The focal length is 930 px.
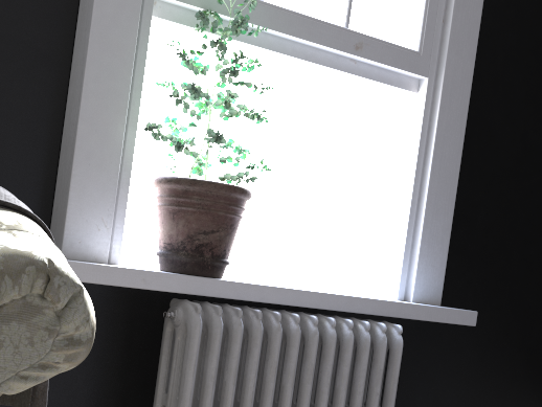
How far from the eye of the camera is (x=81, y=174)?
10.6 ft

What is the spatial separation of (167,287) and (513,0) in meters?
2.41

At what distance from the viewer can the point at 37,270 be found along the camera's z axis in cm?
153

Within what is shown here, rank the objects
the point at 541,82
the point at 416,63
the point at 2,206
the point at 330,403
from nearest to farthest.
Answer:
the point at 2,206 → the point at 330,403 → the point at 416,63 → the point at 541,82

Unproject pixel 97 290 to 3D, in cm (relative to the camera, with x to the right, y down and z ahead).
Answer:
(-64, 32, 342)

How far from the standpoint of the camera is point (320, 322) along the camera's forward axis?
11.9ft

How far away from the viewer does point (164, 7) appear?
3501 millimetres

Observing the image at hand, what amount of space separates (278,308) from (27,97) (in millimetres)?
1350

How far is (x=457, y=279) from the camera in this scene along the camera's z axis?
4.47 m

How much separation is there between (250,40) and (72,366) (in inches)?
91.5

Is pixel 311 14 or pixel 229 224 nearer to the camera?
pixel 229 224

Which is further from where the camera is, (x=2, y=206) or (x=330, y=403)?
(x=330, y=403)

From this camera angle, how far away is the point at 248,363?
11.0ft

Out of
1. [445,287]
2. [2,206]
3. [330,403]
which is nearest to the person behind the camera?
[2,206]

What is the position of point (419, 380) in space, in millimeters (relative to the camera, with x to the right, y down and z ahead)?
(698, 833, 4346)

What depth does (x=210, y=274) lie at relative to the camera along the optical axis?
337cm

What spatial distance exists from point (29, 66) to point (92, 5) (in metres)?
0.30

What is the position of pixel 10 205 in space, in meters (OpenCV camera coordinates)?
(-0.53, 0.00, 1.87)

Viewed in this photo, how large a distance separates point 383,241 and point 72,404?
1.72m

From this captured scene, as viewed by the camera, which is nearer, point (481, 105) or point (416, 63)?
point (416, 63)

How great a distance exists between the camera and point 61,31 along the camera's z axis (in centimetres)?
333

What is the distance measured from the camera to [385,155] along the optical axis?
4470 mm

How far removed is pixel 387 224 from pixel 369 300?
687mm
